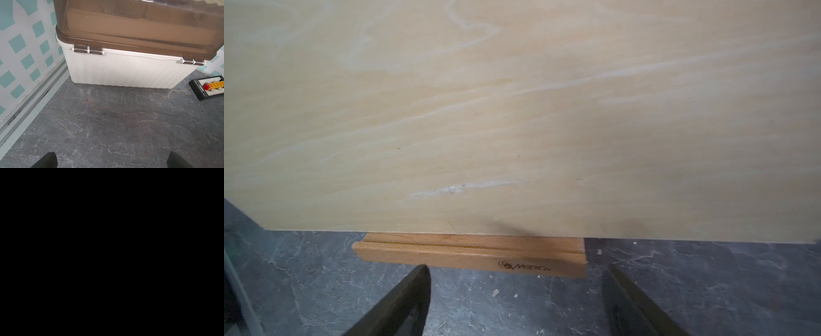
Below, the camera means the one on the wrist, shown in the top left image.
the storage box near (x=122, y=72) L-R distance from jaws: Right by 3 cm.
the storage box near (x=122, y=72) camera range: 27 cm.
